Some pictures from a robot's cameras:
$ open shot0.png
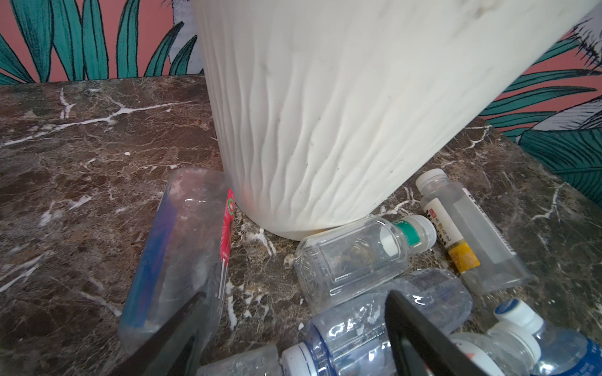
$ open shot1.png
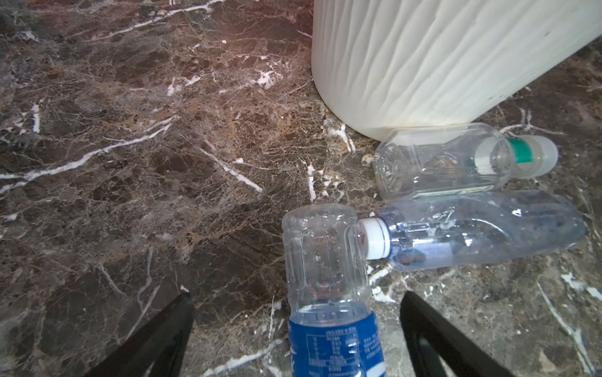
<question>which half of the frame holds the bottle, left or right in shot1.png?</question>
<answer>right</answer>
